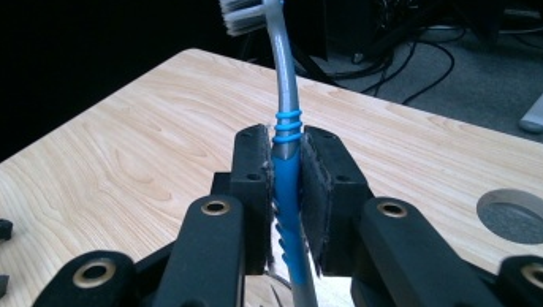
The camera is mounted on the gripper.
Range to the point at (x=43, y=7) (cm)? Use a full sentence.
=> From the lens, the point at (x=43, y=7) is about 66.4 cm away.
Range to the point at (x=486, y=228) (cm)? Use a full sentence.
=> From the lens, the point at (x=486, y=228) is about 26.0 cm away.
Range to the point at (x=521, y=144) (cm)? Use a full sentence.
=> From the lens, the point at (x=521, y=144) is about 31.0 cm away.
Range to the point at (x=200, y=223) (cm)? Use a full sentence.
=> From the lens, the point at (x=200, y=223) is about 6.7 cm away.
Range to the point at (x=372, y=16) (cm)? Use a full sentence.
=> From the lens, the point at (x=372, y=16) is about 154.0 cm away.
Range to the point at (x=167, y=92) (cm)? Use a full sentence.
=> From the lens, the point at (x=167, y=92) is about 52.3 cm away.
